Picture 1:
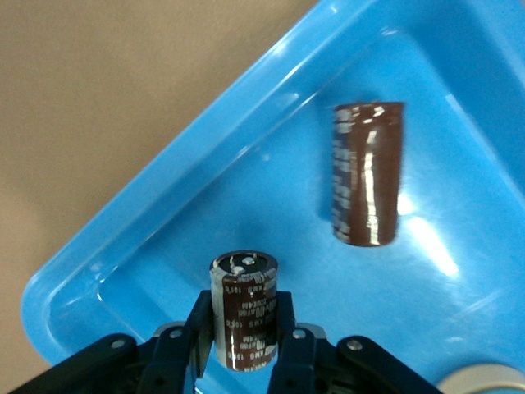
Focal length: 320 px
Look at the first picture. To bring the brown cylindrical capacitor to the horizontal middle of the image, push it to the left.
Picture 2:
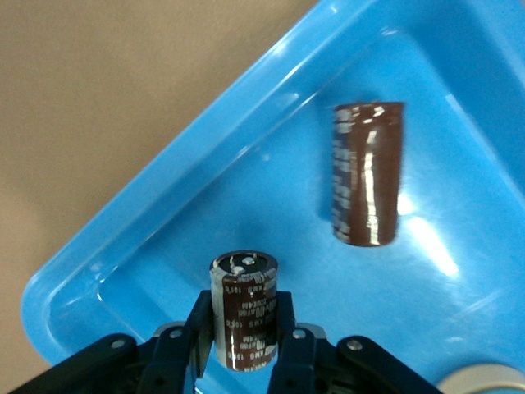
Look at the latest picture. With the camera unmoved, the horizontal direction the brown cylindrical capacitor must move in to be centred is left.
